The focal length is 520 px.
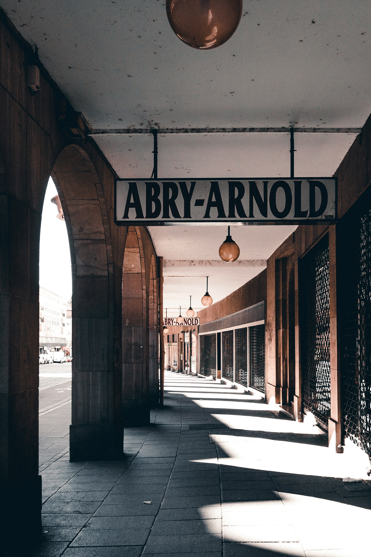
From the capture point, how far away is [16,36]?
4.44 meters

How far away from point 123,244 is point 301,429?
17.0 ft

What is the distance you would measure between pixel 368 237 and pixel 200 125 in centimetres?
241

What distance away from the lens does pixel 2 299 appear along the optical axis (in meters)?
4.11

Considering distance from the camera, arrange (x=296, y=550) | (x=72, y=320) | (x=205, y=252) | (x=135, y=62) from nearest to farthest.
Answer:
(x=296, y=550) < (x=135, y=62) < (x=72, y=320) < (x=205, y=252)

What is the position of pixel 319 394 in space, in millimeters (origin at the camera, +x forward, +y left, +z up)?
(9996, -2658, -2310)

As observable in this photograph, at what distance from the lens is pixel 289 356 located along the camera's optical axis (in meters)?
12.8

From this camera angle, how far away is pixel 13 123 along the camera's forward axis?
14.2 feet

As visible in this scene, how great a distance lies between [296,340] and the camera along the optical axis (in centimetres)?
1160

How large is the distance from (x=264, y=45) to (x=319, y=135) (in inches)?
82.8

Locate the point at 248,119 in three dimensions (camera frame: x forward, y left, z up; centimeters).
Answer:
(586, -70, 169)

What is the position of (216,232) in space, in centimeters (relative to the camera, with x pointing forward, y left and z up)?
(1163, -71, 96)

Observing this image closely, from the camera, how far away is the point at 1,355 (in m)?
4.06

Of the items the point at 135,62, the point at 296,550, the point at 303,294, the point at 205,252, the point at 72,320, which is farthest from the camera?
the point at 205,252

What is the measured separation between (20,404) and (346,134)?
469cm

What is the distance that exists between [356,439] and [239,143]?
419 centimetres

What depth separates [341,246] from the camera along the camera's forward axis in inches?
299

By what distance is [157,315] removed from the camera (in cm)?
1428

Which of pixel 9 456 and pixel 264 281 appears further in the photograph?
pixel 264 281

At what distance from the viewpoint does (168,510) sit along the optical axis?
4.71 metres

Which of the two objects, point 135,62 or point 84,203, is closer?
point 135,62

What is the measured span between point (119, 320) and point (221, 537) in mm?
4087

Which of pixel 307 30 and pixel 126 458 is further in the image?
pixel 126 458
